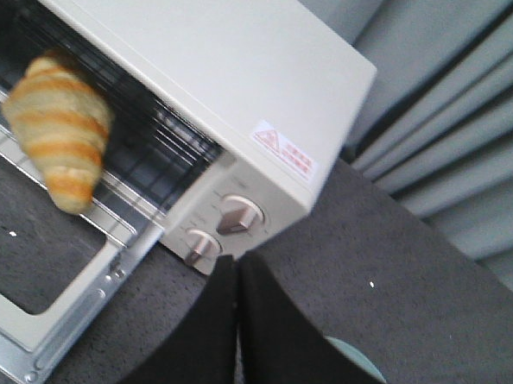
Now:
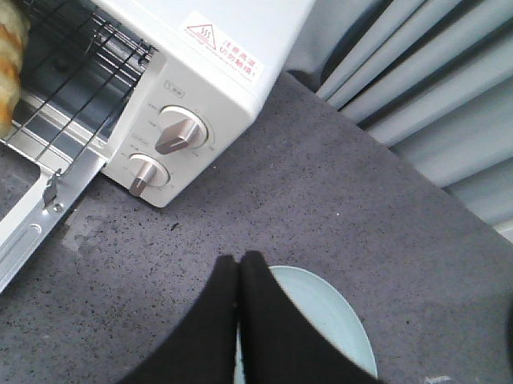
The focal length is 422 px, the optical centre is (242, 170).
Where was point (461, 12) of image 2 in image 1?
[494, 99]
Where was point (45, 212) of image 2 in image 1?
[108, 278]
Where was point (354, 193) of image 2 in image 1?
[388, 264]
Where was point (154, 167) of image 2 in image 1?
[209, 242]
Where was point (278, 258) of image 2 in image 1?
hidden
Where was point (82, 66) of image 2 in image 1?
[146, 142]
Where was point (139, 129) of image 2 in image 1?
[201, 209]
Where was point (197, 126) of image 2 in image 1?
[256, 214]
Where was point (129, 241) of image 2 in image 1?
[176, 304]
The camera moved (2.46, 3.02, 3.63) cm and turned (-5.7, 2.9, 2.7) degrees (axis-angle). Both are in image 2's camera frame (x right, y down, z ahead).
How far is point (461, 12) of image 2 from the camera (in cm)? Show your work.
Same point in image 1: (494, 99)
Lens distortion: small
With the camera's turn undone = (494, 99) rotated by (5.7, -2.9, -2.7) degrees = (467, 46)
Parallax in y = 46 − 12 = 34 px
Pixels from centre = 46 − 170 = -124 px
Depth = (focal length × move down − pixels from centre × move ahead) ÷ parallax = (422 × 3.02 − (-124) × 3.63) ÷ 34 = (1274.44 − (-450.12)) ÷ 34 = 1724.56 ÷ 34 = 50.7 cm
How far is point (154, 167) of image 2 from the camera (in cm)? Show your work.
Same point in image 1: (209, 242)
Lens distortion: small
With the camera's turn undone = (209, 242) rotated by (5.7, -2.9, -2.7) degrees = (190, 202)
Parallax in x = 190 − 154 = 36 px
Pixels from centre = 190 − 242 = -52 px
Depth = (focal length × move right − pixels from centre × move ahead) ÷ parallax = (422 × 2.46 − (-52) × 3.63) ÷ 36 = (1038.12 − (-188.76)) ÷ 36 = 1226.88 ÷ 36 = 34.1 cm
